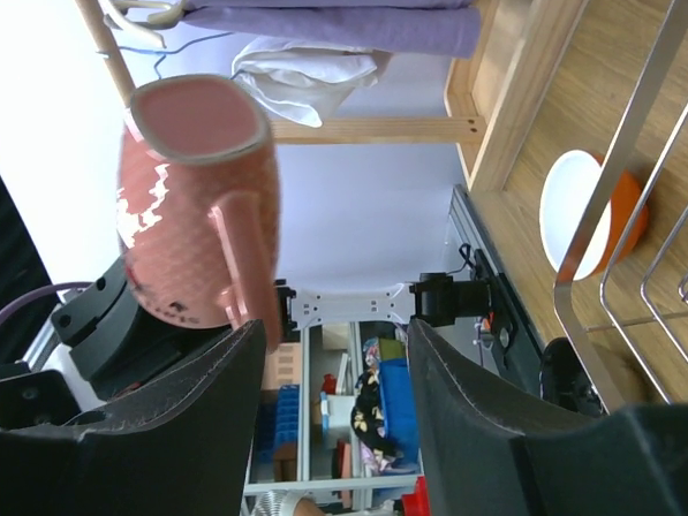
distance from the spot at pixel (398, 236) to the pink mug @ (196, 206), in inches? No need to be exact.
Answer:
roughly 36 in
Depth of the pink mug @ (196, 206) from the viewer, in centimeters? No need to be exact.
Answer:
roughly 15 cm
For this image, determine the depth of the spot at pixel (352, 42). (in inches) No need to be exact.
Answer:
roughly 19 in
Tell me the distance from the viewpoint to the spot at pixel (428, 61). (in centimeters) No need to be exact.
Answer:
roughly 80 cm
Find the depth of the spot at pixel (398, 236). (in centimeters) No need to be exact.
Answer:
roughly 106 cm
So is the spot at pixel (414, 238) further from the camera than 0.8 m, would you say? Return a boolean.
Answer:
true
